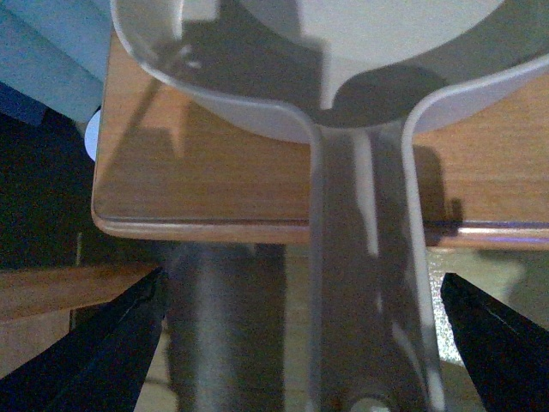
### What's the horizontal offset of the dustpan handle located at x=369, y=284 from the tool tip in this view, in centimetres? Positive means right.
1.8

